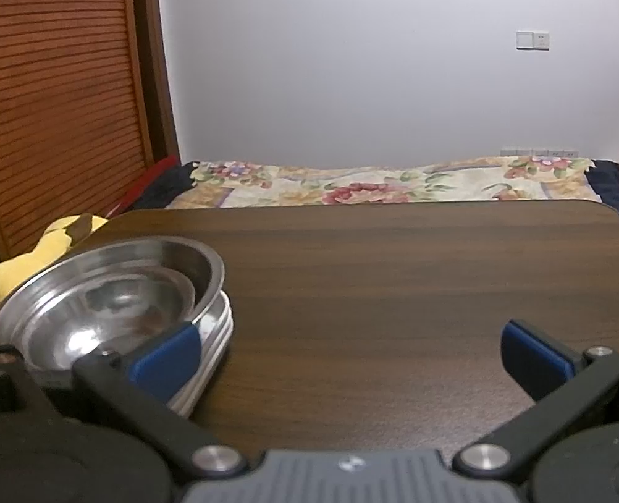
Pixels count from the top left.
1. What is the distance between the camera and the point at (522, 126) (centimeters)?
197.9 cm
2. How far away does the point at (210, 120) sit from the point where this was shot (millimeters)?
2403 mm
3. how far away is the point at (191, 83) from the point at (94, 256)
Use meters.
2.248 m
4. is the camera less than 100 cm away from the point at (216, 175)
no
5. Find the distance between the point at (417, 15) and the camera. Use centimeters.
189.4 cm
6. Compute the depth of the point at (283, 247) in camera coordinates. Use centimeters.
47.2 cm
